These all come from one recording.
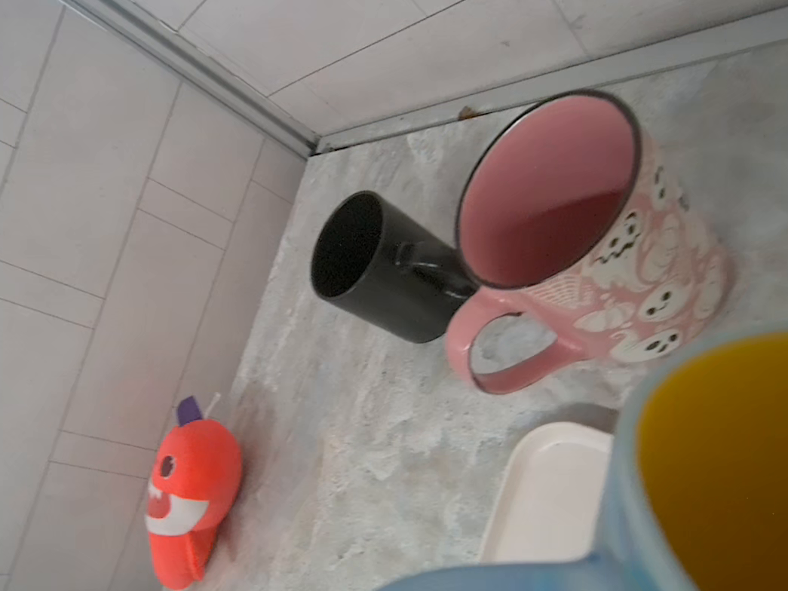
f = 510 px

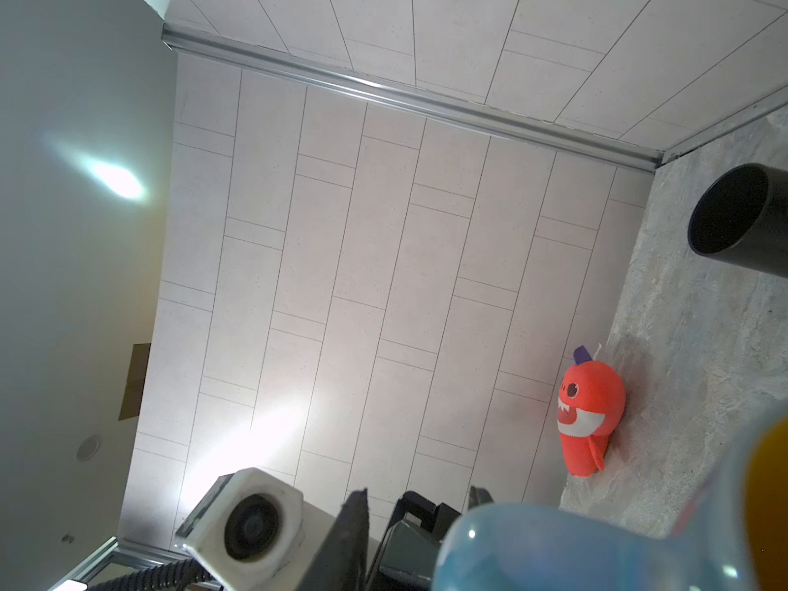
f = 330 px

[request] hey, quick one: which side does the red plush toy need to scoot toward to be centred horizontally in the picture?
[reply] left
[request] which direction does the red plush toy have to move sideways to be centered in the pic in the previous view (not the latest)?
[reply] right
